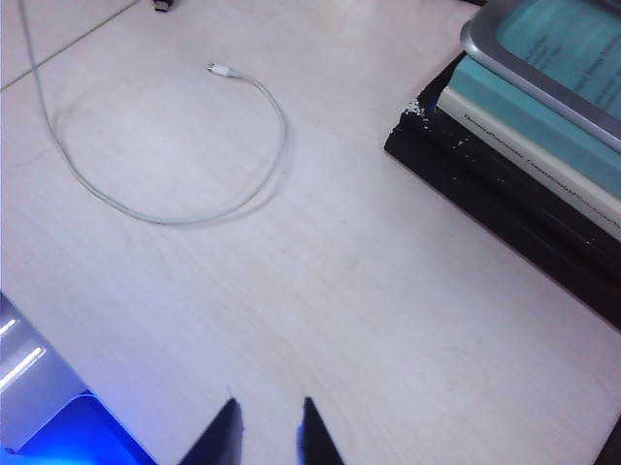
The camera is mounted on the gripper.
How far would I have to move to get from the surface at (73, 129) to the surface at (349, 364) in a straight line? 33.8cm
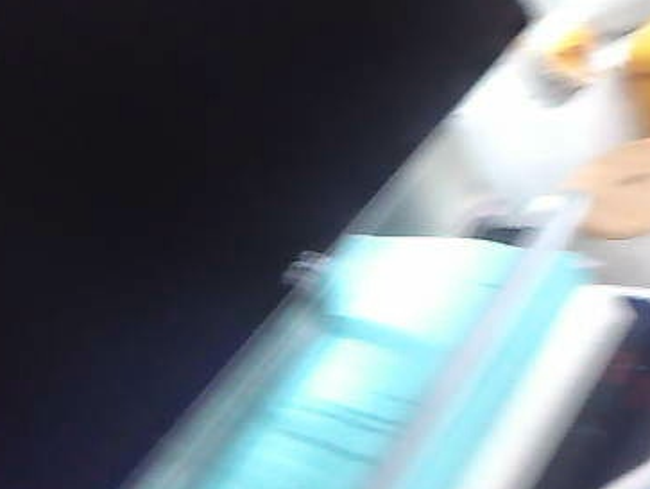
How far would I have to move to get from the surface at (604, 269) to the surface at (600, 4) in a straight line? 21.1cm
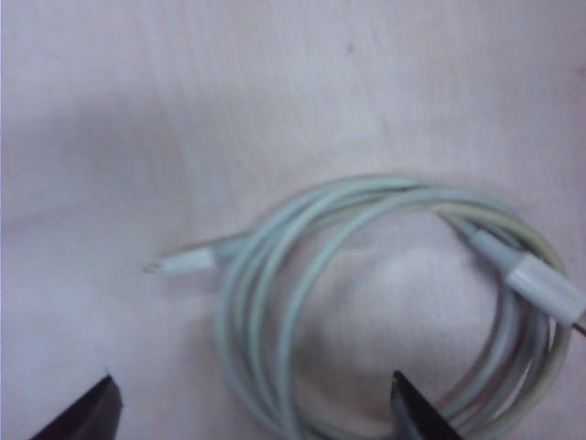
How far would I have to move to get from the surface at (126, 88) to the surface at (195, 230) in a straight line? 4.6cm
